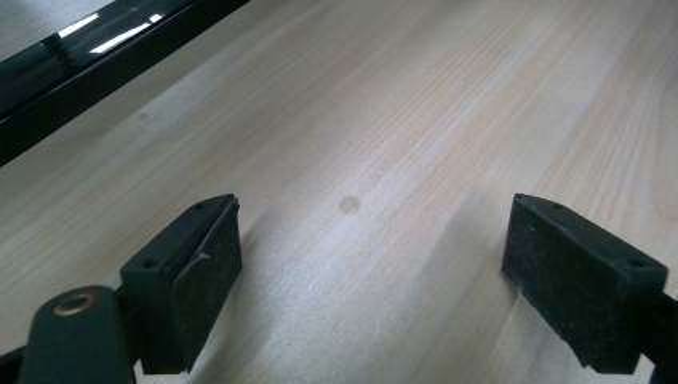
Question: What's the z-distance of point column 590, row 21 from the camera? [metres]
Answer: Roughly 0.16 meters.

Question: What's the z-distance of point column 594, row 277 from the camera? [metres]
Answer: Roughly 0.06 meters.

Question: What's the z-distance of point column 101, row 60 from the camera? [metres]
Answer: Roughly 0.13 meters.

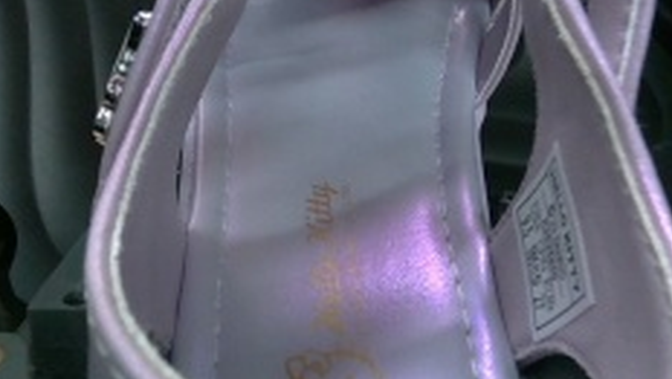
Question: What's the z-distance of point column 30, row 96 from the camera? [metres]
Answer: Roughly 0.18 meters.

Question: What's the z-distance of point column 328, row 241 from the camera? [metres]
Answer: Roughly 0.09 meters.

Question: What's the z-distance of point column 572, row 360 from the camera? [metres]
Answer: Roughly 0.07 meters.

